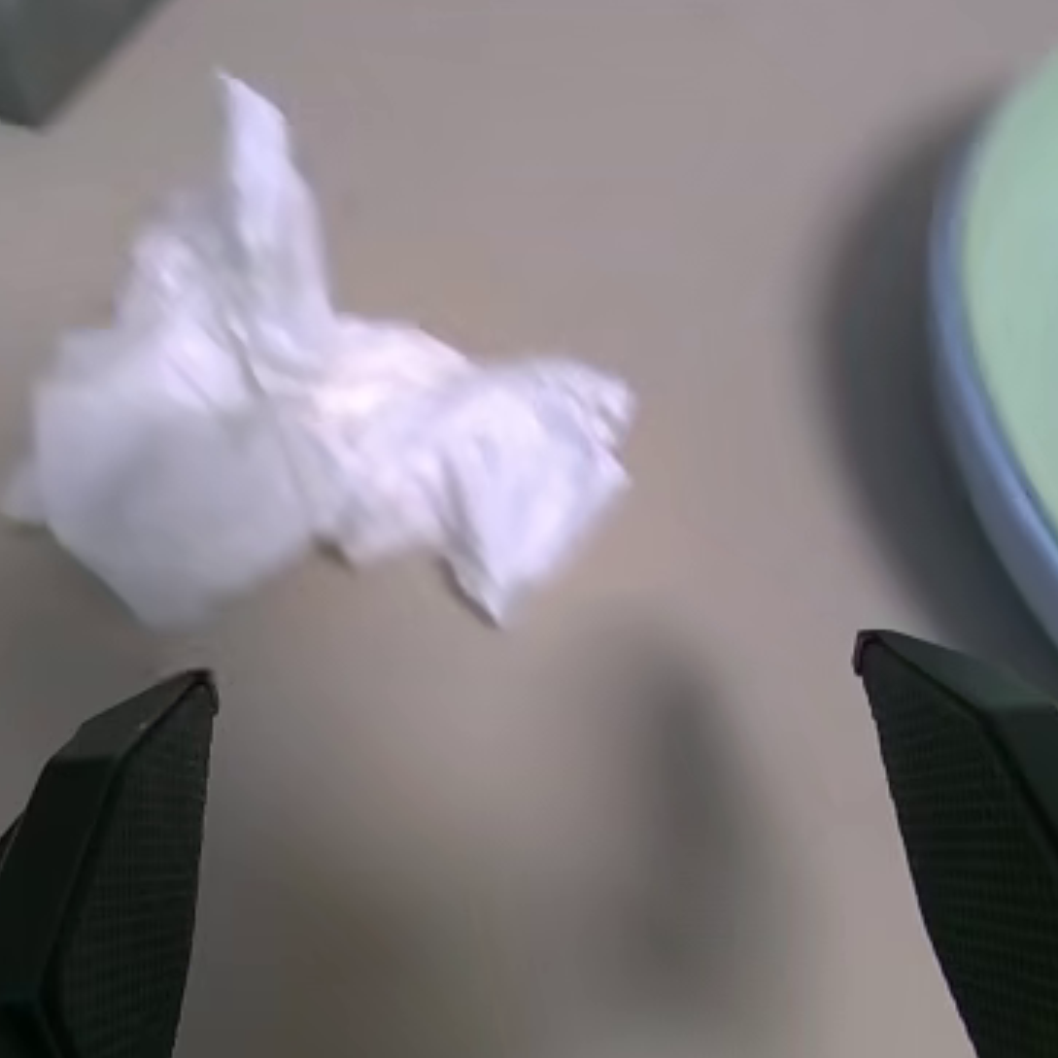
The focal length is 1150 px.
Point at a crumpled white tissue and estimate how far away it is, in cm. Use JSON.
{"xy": [304, 450], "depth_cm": 15.9}
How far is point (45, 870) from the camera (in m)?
0.090
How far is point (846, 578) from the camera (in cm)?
17.4
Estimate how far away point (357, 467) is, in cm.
16.4
